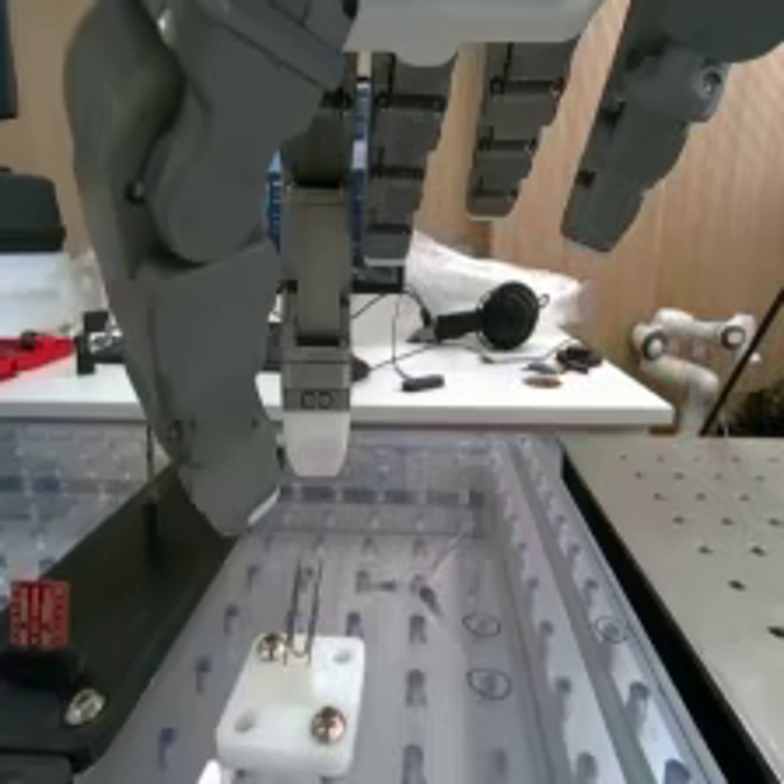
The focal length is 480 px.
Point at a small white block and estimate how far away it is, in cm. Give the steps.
Position in the image: (302, 708)
Edges: (243, 666), (361, 684)
Span in pixels = √((361 − 243)² + (684 − 666)²) = 119 px
Real span ≈ 3.9 cm
Depth = focal length × real span / span in pixels = 480 × 3.9 / 119 = 15.7 cm
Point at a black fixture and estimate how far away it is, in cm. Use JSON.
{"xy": [148, 568], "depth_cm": 20.4}
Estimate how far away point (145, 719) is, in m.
0.150
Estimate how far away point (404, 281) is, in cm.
94.7
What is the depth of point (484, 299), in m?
0.932
